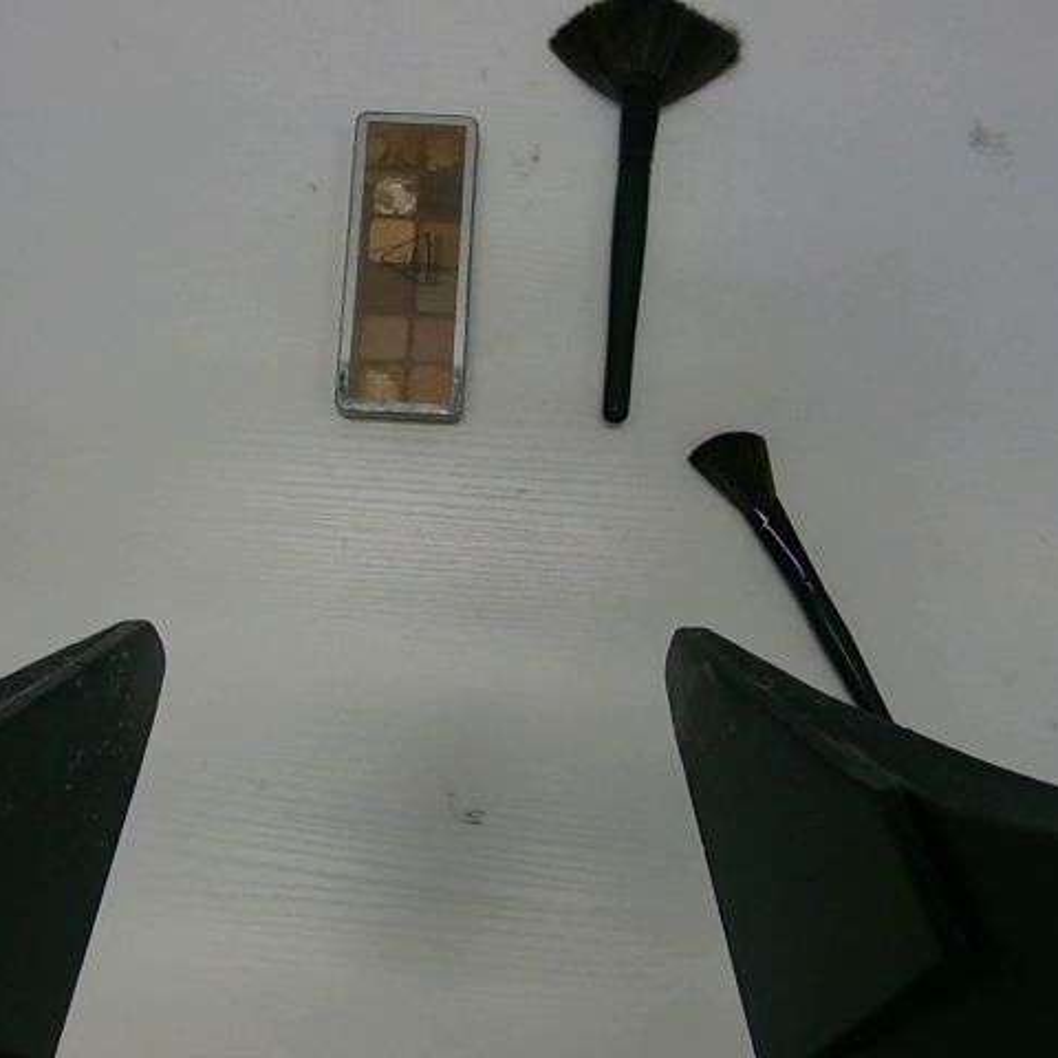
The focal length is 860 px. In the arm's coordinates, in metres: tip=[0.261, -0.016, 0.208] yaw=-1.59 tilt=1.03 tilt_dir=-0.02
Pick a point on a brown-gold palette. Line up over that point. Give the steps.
Brown-gold palette: at (408, 265)
Where the gripper would land: (430, 656)
Gap right in the picture ≈ -0.010 m
Gap up in the picture ≈ 0.159 m
Picture right, in the arm's axes = (cos(yaw), sin(yaw)) = (cos(-1.59), sin(-1.59)) = (-0.019, -1.000)
Picture up, in the arm's axes = (-sin(yaw), cos(yaw)) = (1.000, -0.019)
Move = gap right × picture right + gap up × picture up = -0.010 × (-0.019, -1.000) + 0.159 × (1.000, -0.019) = (0.159, 0.007) m
New position = tip + move = (0.261, -0.016) + (0.159, 0.007) = (0.420, -0.009) m
Length of the move = √(0.159² + 0.007²) = 0.159 m
Lined up before the move (within 0.02 m)? 0.159 ≥ 0.02, so no
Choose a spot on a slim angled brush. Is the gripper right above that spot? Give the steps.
Slim angled brush: at (785, 563)
Where the gripper would land: (430, 656)
Gap right in the picture ≈ 0.139 m
Gap up in the picture ≈ 0.038 m
Picture right, in the arm's axes = (cos(yaw), sin(yaw)) = (cos(-1.59), sin(-1.59)) = (-0.019, -1.000)
Picture up, in the arm's axes = (-sin(yaw), cos(yaw)) = (1.000, -0.019)
Move = gap right × picture right + gap up × picture up = 0.139 × (-0.019, -1.000) + 0.038 × (1.000, -0.019) = (0.035, -0.140) m
New position = tip + move = (0.261, -0.016) + (0.035, -0.140) = (0.296, -0.156) m
Length of the move = √(0.035² + (-0.140)²) = 0.144 m
Lined up (within 0.02 m)? 0.144 ≥ 0.02, so no
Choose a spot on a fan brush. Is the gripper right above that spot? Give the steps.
Fan brush: at (635, 177)
Where the gripper would land: (430, 656)
Gap right in the picture ≈ 0.082 m
Gap up in the picture ≈ 0.197 m
Picture right, in the arm's axes = (cos(yaw), sin(yaw)) = (cos(-1.59), sin(-1.59)) = (-0.019, -1.000)
Picture up, in the arm's axes = (-sin(yaw), cos(yaw)) = (1.000, -0.019)
Move = gap right × picture right + gap up × picture up = 0.082 × (-0.019, -1.000) + 0.197 × (1.000, -0.019) = (0.195, -0.086) m
New position = tip + move = (0.261, -0.016) + (0.195, -0.086) = (0.456, -0.102) m
Length of the move = √(0.195² + (-0.086)²) = 0.213 m
Lined up (within 0.02 m)? 0.213 ≥ 0.02, so no
